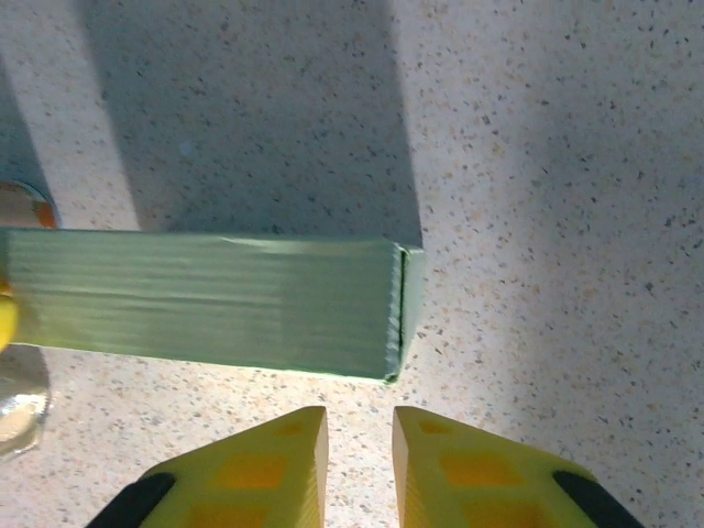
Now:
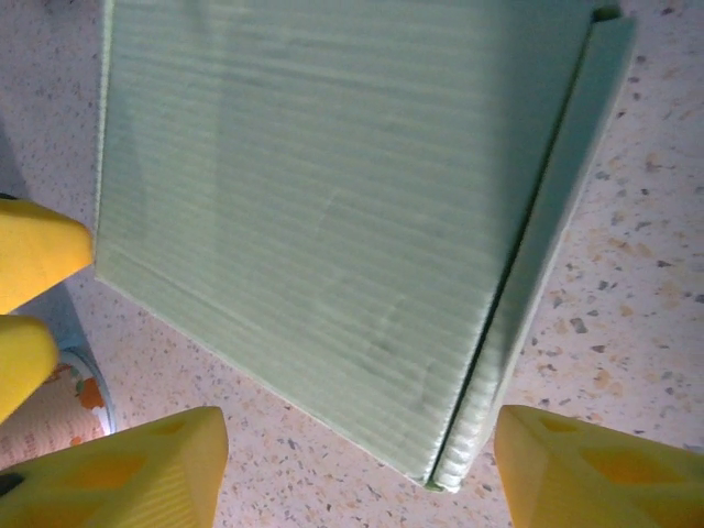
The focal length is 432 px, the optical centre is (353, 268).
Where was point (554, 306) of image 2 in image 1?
[474, 109]
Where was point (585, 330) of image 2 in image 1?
[489, 122]
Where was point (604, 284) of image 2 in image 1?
[500, 96]
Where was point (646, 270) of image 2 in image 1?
[520, 88]
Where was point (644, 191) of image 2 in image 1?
[521, 48]
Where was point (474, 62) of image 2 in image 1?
out of view
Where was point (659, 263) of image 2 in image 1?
[526, 85]
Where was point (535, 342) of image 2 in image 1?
[462, 131]
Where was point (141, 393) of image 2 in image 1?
[109, 213]
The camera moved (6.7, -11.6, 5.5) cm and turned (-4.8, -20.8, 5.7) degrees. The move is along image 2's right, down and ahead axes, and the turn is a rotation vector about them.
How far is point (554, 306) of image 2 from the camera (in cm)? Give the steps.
Match in image 1: (474, 109)
Lens distortion: small
With the camera's turn undone = (474, 109) rotated by (4.8, 20.8, -5.7) degrees = (657, 7)
Shift in y = 7 - 306 = -299 px
Pixels from centre = 7 - 268 = -261 px
Depth = (focal length · move down - pixels from centre · move ahead) / shift = (432 · (-11.6) - (-261) · 5.5) / (-299) = (-5011.2 - (-1435.5)) / (-299) = -3575.7 / (-299) = 12.0 cm
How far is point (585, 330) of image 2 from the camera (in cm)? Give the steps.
Match in image 1: (489, 122)
Lens distortion: small
With the camera's turn undone = (489, 122) rotated by (4.8, 20.8, -5.7) degrees = (681, 18)
Shift in y = 18 - 330 = -312 px
Pixels from centre = 18 - 268 = -250 px
Depth = (focal length · move down - pixels from centre · move ahead) / shift = (432 · (-11.6) - (-250) · 5.5) / (-312) = (-5011.2 - (-1375)) / (-312) = -3636.2 / (-312) = 11.7 cm
